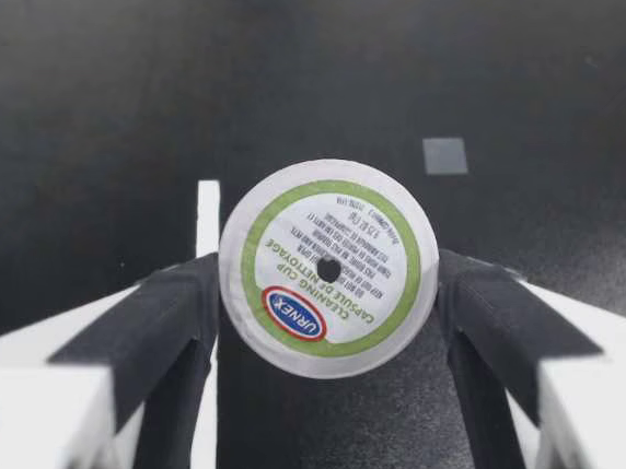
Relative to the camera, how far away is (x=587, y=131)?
0.318 metres

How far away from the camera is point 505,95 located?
32.4 cm

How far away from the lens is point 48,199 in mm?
299

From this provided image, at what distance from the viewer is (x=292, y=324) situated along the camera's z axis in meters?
0.123

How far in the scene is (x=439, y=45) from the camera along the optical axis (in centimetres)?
33.4

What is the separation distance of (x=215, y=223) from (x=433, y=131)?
0.351 feet

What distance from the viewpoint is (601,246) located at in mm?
297

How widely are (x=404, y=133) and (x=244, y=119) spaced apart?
2.85 inches

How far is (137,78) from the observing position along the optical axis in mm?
322

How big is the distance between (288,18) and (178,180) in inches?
3.92

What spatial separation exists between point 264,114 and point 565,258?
147 mm

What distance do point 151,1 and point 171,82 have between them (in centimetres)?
4.8

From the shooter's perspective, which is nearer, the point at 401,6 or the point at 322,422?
the point at 322,422

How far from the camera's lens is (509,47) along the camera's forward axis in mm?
334

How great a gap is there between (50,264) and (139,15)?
0.128 metres

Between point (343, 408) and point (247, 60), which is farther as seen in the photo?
point (247, 60)

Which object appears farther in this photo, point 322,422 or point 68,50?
point 68,50

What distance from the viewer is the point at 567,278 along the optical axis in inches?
11.44

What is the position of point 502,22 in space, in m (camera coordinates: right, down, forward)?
(0.093, -0.105, 0.340)

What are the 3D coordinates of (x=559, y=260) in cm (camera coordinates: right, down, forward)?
(10.5, 1.1, 29.4)

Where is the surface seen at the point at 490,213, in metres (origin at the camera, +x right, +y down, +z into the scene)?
(0.077, -0.009, 0.301)
